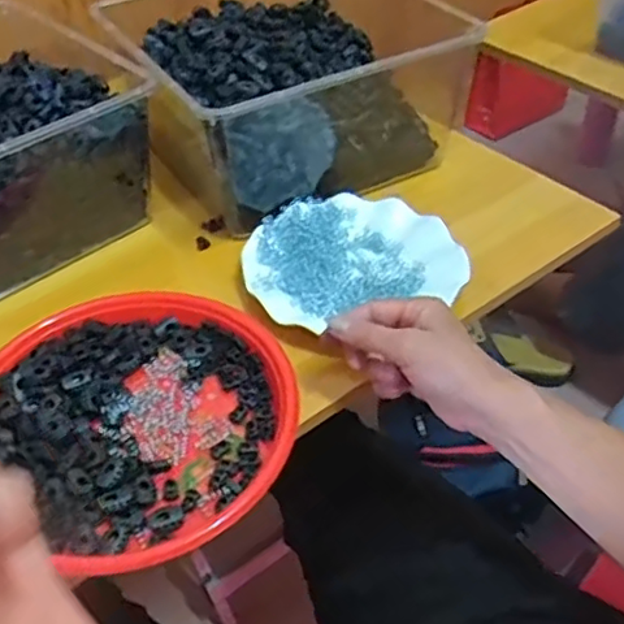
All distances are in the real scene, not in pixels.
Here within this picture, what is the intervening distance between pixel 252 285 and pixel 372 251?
0.388 ft

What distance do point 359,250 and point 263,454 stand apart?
23.5 centimetres

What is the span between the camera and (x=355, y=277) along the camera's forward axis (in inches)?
24.99

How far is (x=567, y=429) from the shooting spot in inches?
17.74

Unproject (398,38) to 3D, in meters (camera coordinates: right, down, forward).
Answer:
(0.158, -0.502, 1.351)

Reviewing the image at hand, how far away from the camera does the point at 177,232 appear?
0.72 meters

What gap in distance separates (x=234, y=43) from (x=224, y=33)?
0.73 inches

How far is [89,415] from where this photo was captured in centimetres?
52.2

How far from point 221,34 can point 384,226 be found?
0.857ft

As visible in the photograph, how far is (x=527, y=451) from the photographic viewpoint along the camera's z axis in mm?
464

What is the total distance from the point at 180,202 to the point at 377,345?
1.116 feet

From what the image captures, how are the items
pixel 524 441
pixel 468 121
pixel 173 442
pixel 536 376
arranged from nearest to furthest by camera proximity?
1. pixel 524 441
2. pixel 173 442
3. pixel 536 376
4. pixel 468 121

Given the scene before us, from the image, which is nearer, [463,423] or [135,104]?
[463,423]

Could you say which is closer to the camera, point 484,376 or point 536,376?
point 484,376

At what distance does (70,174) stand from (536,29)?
0.66m

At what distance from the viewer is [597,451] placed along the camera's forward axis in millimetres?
443

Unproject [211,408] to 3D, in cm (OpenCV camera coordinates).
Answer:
(-7.4, 7.1, 53.8)

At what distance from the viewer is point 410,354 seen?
1.574 ft

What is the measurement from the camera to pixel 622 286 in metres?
1.03

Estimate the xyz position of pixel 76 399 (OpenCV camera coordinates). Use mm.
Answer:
(-172, 64, 530)

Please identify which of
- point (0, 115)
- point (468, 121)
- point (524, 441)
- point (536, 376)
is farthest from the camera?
point (468, 121)

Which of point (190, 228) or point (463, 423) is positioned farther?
point (190, 228)

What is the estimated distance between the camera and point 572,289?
1.11 m
